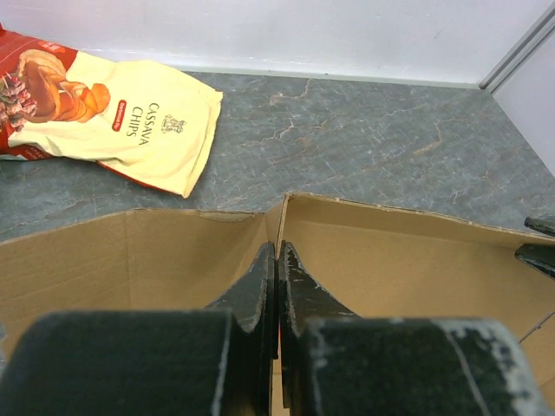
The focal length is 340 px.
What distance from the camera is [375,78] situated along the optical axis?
0.621 meters

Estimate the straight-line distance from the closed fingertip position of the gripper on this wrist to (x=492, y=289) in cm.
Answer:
15.2

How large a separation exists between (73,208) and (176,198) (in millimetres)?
102

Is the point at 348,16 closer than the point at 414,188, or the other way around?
the point at 414,188

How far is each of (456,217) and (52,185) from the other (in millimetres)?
509

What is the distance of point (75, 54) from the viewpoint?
0.415 m

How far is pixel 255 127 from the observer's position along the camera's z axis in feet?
1.548

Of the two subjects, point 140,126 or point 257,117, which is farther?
point 257,117

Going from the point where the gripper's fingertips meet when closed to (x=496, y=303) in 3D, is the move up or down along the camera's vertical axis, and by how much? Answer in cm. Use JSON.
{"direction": "down", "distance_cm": 4.2}

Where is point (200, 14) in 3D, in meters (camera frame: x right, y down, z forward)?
(-0.113, -0.268, 0.464)

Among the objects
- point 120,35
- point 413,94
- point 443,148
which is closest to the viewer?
point 120,35

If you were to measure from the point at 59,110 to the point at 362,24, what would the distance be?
456mm

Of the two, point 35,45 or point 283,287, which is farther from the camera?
point 35,45

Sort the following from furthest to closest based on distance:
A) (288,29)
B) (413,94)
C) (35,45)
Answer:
(413,94) > (288,29) > (35,45)

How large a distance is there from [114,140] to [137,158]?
35 millimetres

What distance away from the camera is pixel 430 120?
0.598 m

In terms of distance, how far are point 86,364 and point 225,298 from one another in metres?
0.058

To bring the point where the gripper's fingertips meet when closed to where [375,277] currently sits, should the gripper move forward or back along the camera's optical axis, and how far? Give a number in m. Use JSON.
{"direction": "forward", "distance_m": 0.053}

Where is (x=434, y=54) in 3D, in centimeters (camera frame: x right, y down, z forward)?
(29.0, -29.5, 64.3)

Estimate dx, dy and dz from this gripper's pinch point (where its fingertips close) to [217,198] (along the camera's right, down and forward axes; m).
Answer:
(-0.074, -0.032, 0.247)

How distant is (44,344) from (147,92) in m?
0.434

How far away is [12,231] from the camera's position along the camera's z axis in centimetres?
31.6

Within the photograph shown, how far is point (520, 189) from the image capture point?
56.4 centimetres

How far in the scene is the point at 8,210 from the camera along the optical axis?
32.5 centimetres

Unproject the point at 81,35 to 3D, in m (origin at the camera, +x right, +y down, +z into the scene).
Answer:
(-0.266, -0.230, 0.444)

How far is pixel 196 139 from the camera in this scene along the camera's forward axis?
391mm

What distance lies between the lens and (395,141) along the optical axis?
0.538 m
